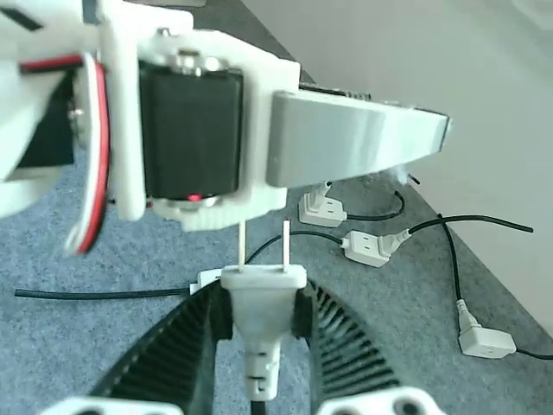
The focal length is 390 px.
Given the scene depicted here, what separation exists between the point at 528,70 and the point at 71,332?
1.578 ft

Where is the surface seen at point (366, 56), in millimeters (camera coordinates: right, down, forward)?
(109, -205, 529)

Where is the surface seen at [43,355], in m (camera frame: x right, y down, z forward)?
(-0.180, 0.110, 0.289)

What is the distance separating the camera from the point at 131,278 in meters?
0.34

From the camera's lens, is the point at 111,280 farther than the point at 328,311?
Yes

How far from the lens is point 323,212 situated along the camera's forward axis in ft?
1.43

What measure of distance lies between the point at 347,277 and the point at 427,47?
0.29 metres

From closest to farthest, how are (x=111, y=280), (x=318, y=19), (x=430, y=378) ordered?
(x=111, y=280), (x=430, y=378), (x=318, y=19)

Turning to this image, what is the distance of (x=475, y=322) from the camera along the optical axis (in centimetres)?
42.5

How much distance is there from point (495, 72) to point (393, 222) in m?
0.20

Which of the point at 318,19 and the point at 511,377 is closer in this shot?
the point at 511,377

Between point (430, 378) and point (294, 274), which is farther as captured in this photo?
point (430, 378)

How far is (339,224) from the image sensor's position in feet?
1.48

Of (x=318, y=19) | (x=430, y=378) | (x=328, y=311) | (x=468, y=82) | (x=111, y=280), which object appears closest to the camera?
(x=328, y=311)

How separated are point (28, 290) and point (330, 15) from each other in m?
0.49

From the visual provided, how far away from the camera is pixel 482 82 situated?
43.0cm

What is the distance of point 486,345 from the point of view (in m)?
0.40

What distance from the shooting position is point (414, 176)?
1.760ft

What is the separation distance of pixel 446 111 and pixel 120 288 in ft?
1.34

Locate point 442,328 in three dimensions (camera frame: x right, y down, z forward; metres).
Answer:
(0.171, 0.132, 0.427)

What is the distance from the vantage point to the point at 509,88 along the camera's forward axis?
0.41 meters

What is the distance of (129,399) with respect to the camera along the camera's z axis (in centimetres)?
7.7

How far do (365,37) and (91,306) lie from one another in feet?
1.48
